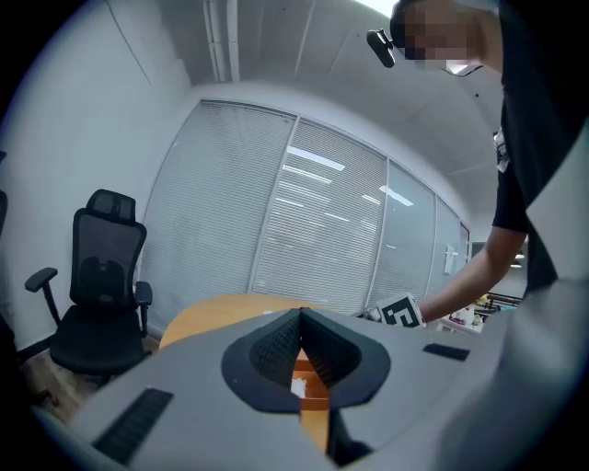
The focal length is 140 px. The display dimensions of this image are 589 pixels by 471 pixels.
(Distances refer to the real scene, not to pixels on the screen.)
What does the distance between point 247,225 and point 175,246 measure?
2.062ft

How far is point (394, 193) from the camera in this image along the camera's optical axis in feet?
4.254

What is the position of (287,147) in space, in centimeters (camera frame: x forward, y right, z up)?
(109.0, -6.7, 77.3)

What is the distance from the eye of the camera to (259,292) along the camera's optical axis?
3.354 ft

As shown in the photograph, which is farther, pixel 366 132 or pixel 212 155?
pixel 366 132

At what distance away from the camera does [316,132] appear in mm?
1153

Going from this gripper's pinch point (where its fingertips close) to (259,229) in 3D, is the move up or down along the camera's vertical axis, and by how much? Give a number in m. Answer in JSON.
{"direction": "up", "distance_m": 0.103}

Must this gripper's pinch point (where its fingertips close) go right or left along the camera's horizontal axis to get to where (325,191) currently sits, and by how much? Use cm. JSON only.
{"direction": "right", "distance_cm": 24.9}

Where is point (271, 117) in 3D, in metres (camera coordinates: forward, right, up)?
(1.082, -0.232, 1.142)

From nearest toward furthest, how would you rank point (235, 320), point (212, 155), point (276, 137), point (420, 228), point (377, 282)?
1. point (235, 320)
2. point (212, 155)
3. point (276, 137)
4. point (377, 282)
5. point (420, 228)

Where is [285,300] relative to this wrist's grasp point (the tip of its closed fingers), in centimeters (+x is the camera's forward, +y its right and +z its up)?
(82.5, -7.6, -40.6)

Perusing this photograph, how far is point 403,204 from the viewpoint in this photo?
131.9cm

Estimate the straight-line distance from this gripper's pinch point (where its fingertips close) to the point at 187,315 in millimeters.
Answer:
607

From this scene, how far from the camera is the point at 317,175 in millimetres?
1136

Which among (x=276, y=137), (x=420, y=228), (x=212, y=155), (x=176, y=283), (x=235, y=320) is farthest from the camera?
(x=420, y=228)

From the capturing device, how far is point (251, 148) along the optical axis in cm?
104.5

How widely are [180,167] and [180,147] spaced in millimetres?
223

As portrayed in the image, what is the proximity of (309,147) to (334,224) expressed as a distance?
0.739 meters

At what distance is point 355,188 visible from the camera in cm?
120.1

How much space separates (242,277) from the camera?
1.007 meters

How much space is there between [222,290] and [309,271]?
711mm

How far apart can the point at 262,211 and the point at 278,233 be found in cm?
21.1

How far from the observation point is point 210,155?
0.976m

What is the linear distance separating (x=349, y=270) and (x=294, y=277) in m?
0.495

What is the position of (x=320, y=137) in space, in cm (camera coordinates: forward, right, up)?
(115.8, 24.4, 94.8)

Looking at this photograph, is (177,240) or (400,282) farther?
(400,282)

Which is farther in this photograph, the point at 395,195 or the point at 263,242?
the point at 395,195
